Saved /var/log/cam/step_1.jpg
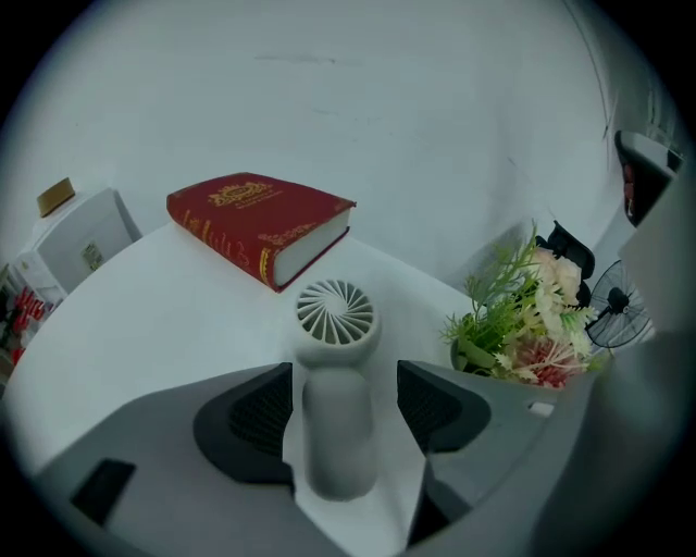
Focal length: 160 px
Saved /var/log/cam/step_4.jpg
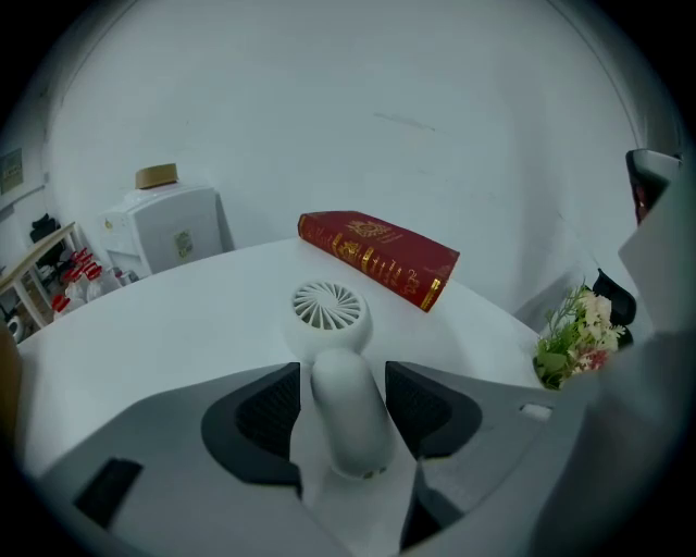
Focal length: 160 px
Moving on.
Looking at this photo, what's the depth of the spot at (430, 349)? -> 6.7 inches.
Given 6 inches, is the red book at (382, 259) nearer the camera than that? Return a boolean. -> False
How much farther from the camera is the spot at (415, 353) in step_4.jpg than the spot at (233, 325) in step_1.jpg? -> 1.1 inches.
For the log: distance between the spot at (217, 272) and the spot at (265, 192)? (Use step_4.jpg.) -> 13.0 inches.
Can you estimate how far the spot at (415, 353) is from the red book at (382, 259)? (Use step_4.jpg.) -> 5.0 inches.
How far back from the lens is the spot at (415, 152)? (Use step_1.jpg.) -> 14.3 inches.
